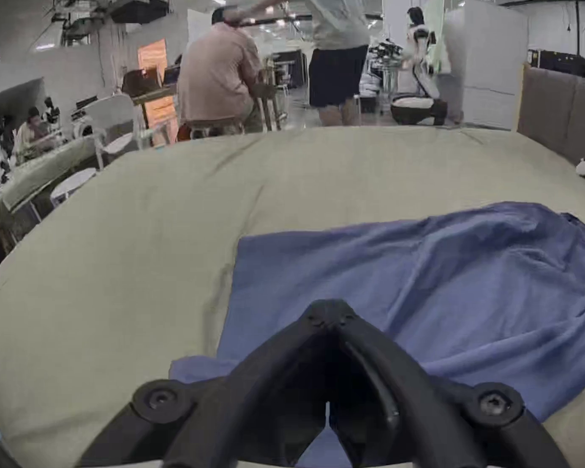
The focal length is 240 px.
[request] Could you estimate how far point x=450, y=347 is from the camera (m)? Reply in plain English.
[reply] The camera is 0.19 m from point x=450, y=347.
[request] how far is point x=185, y=124 from point x=313, y=297 in real life
(in m) Reply in plain English.
[reply] Roughly 1.37 m in a straight line.
[request] depth from camera for point x=185, y=124
(in m) Reply in plain English.
[reply] Looks like 1.24 m.
[request] Camera-to-point x=430, y=61 range (m)? Reply in plain English.
[reply] It's about 2.02 m away.
[request] Compute the depth of point x=313, y=297 in camera coordinates. (in m) Reply in plain English.
[reply] Roughly 0.27 m from the viewpoint.
[request] Quick check: how far is point x=450, y=347 from point x=173, y=56 (m)? Reply in plain English.
[reply] Around 7.56 m, point to point.
